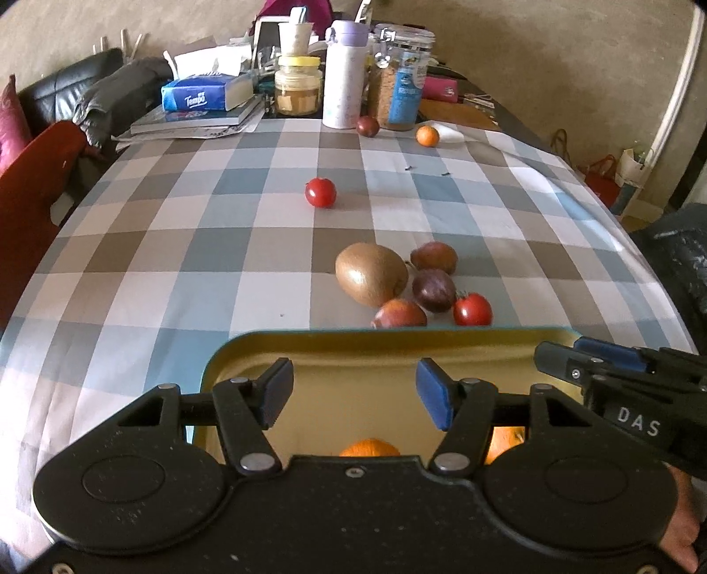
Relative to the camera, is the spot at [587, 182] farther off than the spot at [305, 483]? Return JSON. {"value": true}
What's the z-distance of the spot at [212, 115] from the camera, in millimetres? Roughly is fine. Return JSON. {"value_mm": 505}
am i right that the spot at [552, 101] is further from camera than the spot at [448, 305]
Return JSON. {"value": true}
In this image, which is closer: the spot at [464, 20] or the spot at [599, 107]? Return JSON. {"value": "spot at [464, 20]"}
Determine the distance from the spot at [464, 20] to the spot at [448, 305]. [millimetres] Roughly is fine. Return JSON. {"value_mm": 1685}
